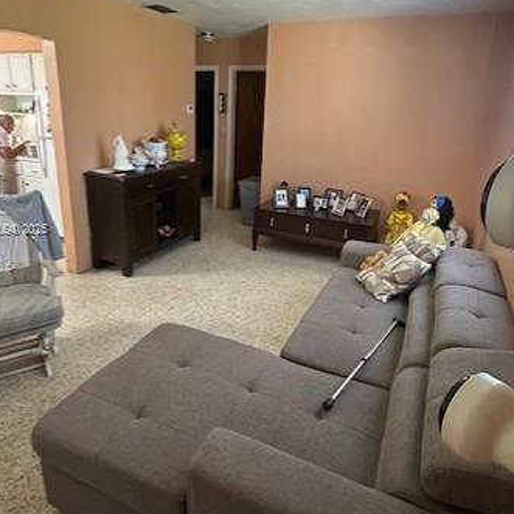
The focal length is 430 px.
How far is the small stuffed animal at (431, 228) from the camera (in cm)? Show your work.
Opposite edges: (413, 223), (446, 247)
Real size ≈ 29.0 cm
Size in the image = √((446 - 413)² + (247 - 223)²) = 41 px
Depth = focal length · real size / size in the image = 430 · 29.0 / 41 = 304.1 cm
